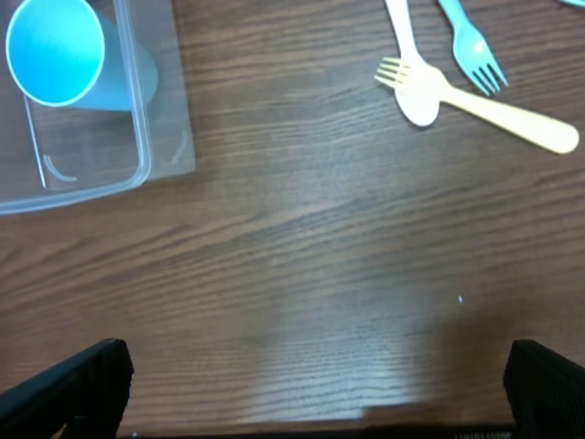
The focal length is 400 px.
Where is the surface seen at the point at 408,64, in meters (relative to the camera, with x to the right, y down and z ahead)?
(0.090, -0.119, 0.298)

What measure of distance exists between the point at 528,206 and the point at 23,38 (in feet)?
1.28

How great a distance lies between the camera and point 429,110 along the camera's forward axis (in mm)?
298

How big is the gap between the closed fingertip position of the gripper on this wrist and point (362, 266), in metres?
0.25

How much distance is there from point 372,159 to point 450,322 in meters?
0.15

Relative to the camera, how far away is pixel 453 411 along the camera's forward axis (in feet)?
1.03

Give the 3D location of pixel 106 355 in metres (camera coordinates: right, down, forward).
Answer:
(-0.040, 0.030, 0.088)

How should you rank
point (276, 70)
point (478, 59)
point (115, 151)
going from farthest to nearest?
point (115, 151) > point (276, 70) > point (478, 59)

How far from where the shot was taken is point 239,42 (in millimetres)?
336

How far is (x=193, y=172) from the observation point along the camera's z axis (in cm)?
35.9

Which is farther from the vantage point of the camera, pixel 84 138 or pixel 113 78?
pixel 84 138

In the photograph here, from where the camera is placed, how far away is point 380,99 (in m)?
0.32

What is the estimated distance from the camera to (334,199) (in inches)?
13.15

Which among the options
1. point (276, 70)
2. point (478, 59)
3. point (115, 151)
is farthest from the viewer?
point (115, 151)

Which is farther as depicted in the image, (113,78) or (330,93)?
(330,93)

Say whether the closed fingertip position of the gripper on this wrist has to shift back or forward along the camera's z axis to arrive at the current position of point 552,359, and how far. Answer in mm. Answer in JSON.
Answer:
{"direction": "back", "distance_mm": 18}

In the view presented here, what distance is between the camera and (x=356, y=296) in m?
0.34

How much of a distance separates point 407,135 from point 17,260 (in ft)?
1.30

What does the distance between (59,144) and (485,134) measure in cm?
38.2

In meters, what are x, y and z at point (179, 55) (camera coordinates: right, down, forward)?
(-0.098, -0.143, 0.349)

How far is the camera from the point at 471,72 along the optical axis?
29.3cm

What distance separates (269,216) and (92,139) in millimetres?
184

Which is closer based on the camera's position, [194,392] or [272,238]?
[272,238]

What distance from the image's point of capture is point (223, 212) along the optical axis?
0.36 metres

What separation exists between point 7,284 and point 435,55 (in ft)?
1.51

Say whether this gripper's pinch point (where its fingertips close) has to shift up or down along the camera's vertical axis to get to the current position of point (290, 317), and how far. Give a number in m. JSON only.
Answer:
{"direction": "down", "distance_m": 0.053}

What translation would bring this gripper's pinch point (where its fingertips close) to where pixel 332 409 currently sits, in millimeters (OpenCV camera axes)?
(31, 136, 259)
